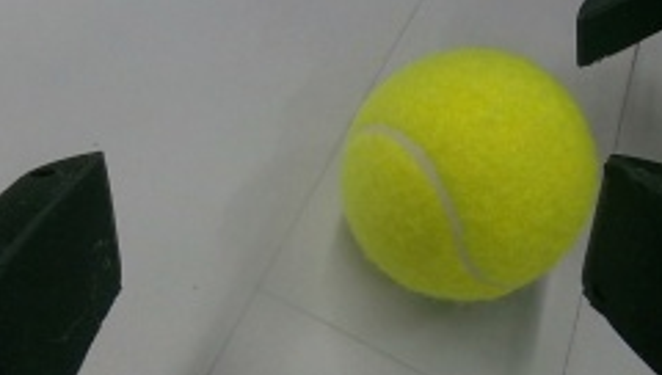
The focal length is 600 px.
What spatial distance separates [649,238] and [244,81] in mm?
152

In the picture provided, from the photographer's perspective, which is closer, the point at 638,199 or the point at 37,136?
the point at 638,199

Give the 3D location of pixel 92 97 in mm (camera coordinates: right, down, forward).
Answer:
(-77, -29, 193)

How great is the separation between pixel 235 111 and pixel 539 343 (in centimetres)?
12.2

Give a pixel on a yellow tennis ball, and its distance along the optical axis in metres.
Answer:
(470, 169), 0.134 metres

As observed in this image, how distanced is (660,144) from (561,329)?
0.331ft

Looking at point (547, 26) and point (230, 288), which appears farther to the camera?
point (547, 26)

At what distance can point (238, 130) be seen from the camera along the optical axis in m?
0.20

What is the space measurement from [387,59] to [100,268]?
0.16m

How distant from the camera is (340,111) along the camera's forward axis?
0.702 feet

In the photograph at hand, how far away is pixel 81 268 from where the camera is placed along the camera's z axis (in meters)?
0.09

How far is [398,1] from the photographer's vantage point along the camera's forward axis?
0.26m

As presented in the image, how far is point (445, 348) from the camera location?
17.2cm

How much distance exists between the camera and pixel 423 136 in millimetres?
138

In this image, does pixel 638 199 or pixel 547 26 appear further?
pixel 547 26

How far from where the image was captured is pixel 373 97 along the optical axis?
0.16 metres

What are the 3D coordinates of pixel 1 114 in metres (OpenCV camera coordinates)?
(-0.101, -0.022, 0.182)

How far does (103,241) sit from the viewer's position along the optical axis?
0.313 ft
